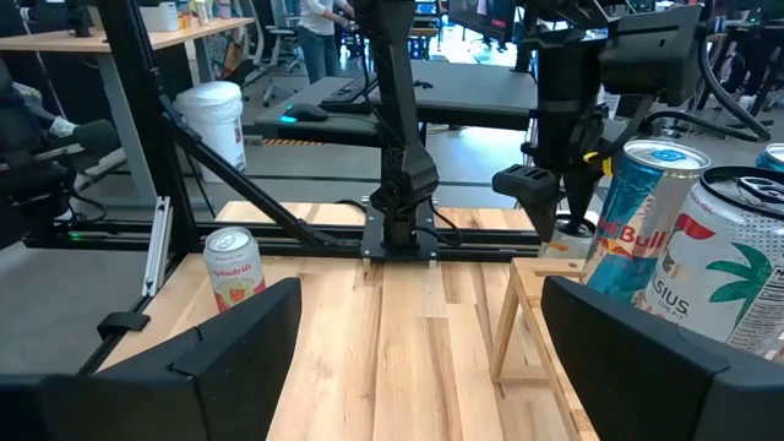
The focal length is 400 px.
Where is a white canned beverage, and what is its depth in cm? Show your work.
Location: (233, 257)
Edge pixels: (208, 274), (260, 259)
Size in the image = sqrt((260 - 208)^2 + (274 - 259)^2) = 54 px
Actual size: about 6.4 cm
Distance = focal length * actual size / size in the image = 400 * 6.4 / 54 = 47.4 cm
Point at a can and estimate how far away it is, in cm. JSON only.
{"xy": [659, 167], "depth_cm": 25.5}
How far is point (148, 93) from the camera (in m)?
0.53
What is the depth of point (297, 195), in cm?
261.4
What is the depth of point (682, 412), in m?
0.06
